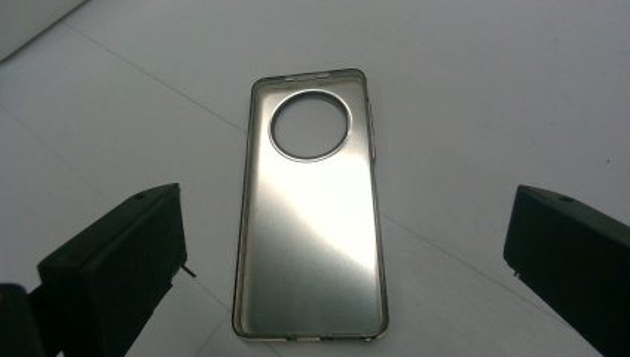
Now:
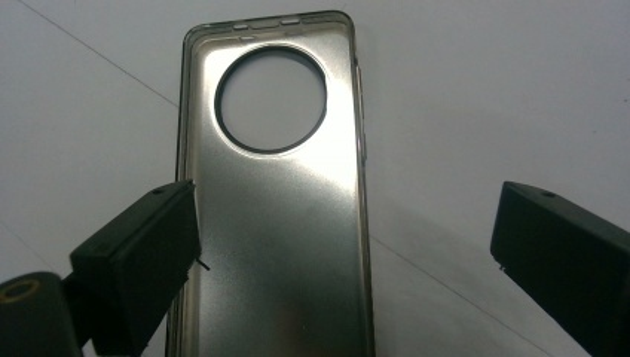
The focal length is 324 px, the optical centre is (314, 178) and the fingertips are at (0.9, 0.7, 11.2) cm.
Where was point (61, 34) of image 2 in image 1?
[163, 87]
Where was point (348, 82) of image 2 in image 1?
[362, 112]
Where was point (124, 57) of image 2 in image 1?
[208, 100]
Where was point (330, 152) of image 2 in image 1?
[350, 159]
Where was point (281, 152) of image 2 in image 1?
[315, 158]
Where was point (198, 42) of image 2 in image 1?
[260, 89]
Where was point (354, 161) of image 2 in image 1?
[367, 164]
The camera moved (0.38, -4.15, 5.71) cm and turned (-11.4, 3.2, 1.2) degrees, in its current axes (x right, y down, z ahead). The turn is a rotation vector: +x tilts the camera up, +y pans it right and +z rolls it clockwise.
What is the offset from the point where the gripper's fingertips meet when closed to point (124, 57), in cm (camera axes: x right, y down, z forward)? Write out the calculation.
In image 1: (208, 100)
Lens distortion: small
Without the rotation = (208, 100) rotated by (11.4, -3.2, -1.2) degrees = (176, 28)
Parallax in x = 176 - 124 = 52 px
Pixels from centre = 176 - 314 = -138 px
Depth = (focal length × move right - pixels from centre × move ahead) / parallax = (324 × 0.38 - (-138) × 5.71) / 52 = (123.12 - (-787.98)) / 52 = 911.1 / 52 = 17.5 cm
Right of the camera ≈ -10.4 cm
Down from the camera ≈ -6.6 cm
Offset = (right, down, depth) - fingertips = (-10.4, -6.6, 17.5) - (0.9, 0.7, 11.2) = (-11.3, -7.3, 6.3) cm
Would closing now pinch that exact spot? no
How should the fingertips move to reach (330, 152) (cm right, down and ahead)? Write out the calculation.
In image 1: (350, 159)
Lens distortion: small
Without the rotation = (350, 159) rotated by (11.4, -3.2, -1.2) degrees = (331, 92)
Parallax in y = 92 - 152 = -60 px
Pixels from centre = 92 - 178 = -86 px
Depth = (focal length × move down - pixels from centre × move ahead) / parallax = (324 × (-4.15) - (-86) × 5.71) / (-60) = (-1344.6 - (-491.06)) / (-60) = -853.54 / (-60) = 14.2 cm
Right of the camera = (x - centre x) × depth / focal length = (330 - 314) × 14.2 / 324 = 0.7 cm
Down from the camera = (y - centre y) × depth / focal length = (152 - 178) × 14.2 / 324 = -1.1 cm
Offset = (right, down, depth) - fingertips = (0.7, -1.1, 14.2) - (0.9, 0.7, 11.2) = (-0.2, -1.8, 3.0) cm
Would closing now pinch that exact spot? no
